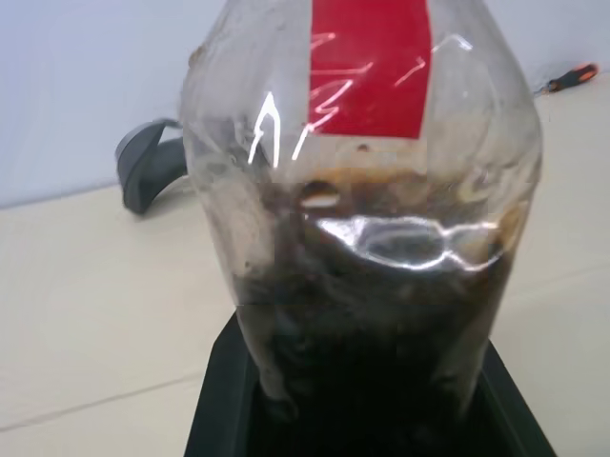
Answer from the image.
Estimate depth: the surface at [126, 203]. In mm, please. 396
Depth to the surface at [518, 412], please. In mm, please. 62
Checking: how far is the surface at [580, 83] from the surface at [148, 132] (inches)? 24.3
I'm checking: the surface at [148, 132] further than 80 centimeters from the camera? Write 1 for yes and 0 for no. 0
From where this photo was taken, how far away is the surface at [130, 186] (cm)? 38.7
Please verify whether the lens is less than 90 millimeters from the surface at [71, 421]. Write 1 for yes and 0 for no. 0
